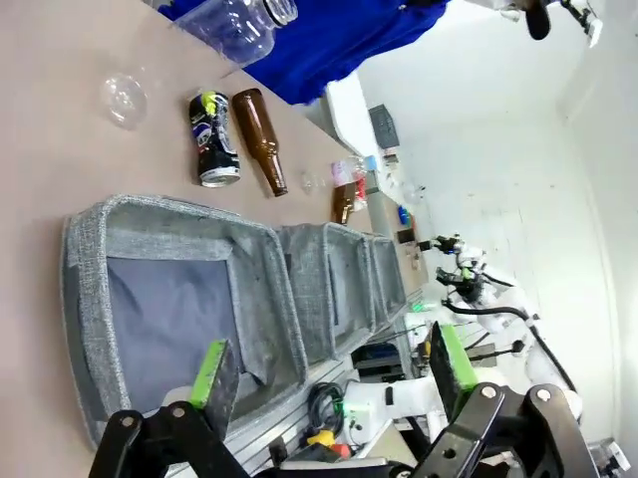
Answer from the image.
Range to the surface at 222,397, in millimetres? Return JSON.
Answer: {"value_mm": 112}
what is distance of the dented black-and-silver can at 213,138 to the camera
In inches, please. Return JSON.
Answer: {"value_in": 18.1}
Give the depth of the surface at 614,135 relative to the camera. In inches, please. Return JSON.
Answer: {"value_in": 91.3}
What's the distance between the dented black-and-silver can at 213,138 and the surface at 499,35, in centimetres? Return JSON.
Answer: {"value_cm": 276.7}
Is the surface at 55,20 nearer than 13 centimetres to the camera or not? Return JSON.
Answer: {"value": false}
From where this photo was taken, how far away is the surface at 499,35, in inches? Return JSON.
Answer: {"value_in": 87.6}
